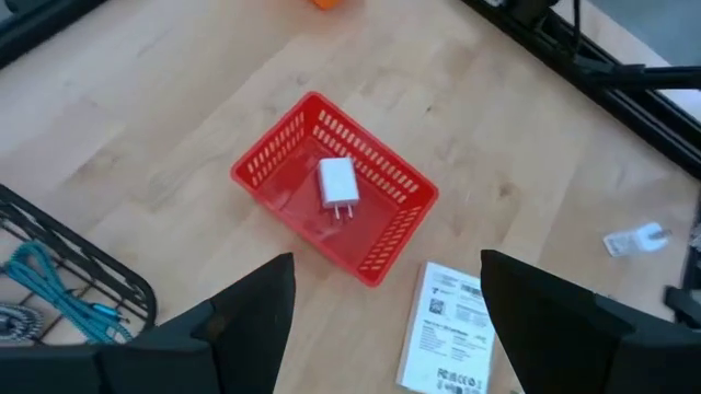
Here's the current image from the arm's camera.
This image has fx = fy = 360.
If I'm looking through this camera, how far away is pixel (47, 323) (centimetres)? Roughly 26.9 centimetres
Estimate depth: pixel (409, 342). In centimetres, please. Roughly 32.5 centimetres
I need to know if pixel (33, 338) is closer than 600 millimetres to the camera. Yep
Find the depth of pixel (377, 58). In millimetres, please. Roughly 426 millimetres
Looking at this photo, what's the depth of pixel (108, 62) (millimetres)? Roughly 342 millimetres
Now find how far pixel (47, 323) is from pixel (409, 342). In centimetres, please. Roughly 29.3 centimetres
